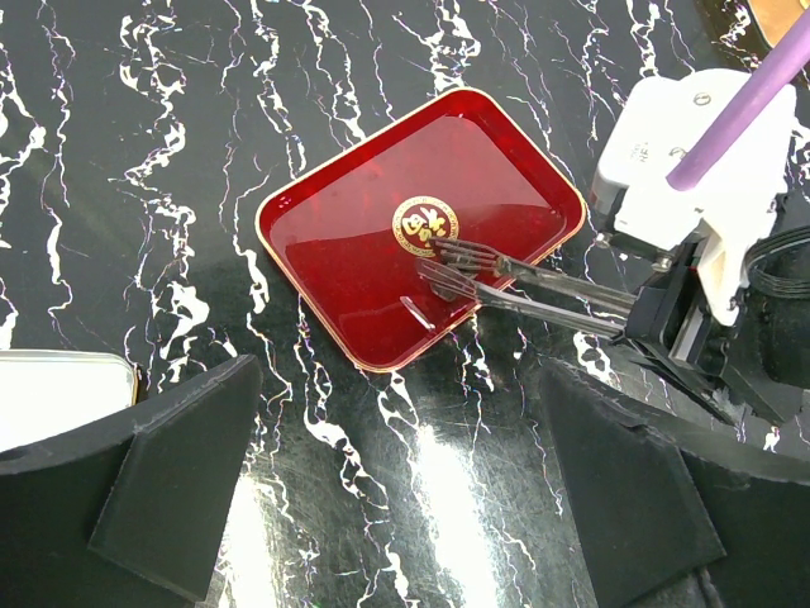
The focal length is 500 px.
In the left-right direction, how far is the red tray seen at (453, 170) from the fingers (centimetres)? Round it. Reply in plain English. That's 4 cm to the right.
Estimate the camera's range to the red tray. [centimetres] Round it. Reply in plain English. It's 43 cm away.
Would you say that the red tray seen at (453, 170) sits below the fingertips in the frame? No.
